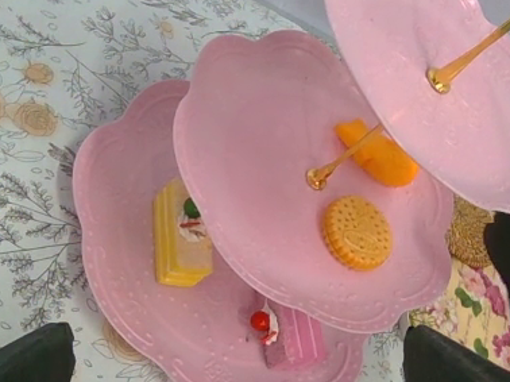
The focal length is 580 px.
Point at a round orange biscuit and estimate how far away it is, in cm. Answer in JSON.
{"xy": [356, 231], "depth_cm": 34.7}
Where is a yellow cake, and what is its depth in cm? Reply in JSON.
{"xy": [182, 235], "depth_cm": 37.6}
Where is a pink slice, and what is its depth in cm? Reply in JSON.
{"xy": [286, 334], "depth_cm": 39.5}
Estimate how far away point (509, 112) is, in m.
0.303
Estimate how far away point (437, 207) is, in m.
0.396
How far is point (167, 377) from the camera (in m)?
0.375
